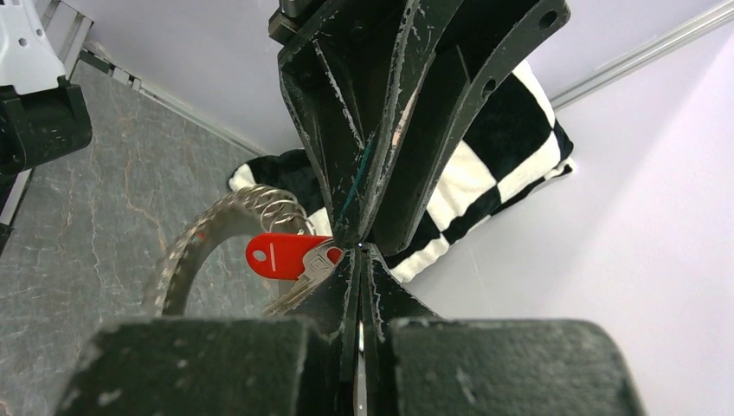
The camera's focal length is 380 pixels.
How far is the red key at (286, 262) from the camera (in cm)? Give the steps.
Actual size ≈ 2.0 cm
Edge pixels: (285, 279), (288, 234)
Size in the image = √((288 - 285)² + (279 - 234)²) = 45 px
Depth = focal length × actual size / size in the image = 380 × 2.0 / 45 = 16.9 cm
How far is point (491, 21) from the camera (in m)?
0.15
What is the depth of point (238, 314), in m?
0.56
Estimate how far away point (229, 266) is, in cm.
57.9
